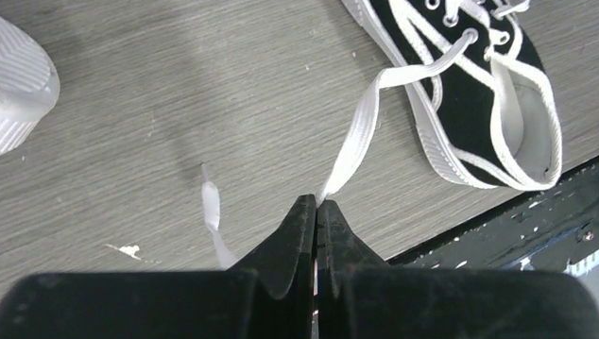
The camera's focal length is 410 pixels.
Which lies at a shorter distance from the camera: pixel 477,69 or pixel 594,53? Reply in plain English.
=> Of the two, pixel 477,69 and pixel 594,53, the one nearest the camera is pixel 477,69.
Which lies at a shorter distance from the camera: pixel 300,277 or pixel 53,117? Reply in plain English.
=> Of the two, pixel 300,277 and pixel 53,117, the one nearest the camera is pixel 300,277.
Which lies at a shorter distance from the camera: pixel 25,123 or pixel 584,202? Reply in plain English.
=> Of the two, pixel 25,123 and pixel 584,202, the one nearest the camera is pixel 25,123.
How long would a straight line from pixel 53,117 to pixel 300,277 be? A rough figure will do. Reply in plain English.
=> A straight line from pixel 53,117 to pixel 300,277 would be 8 inches long.
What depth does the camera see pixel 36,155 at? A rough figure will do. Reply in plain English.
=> The camera sees pixel 36,155 at a depth of 9 inches.
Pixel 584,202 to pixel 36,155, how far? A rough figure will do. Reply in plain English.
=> In the real scene, pixel 584,202 and pixel 36,155 are separated by 19 inches, point to point.
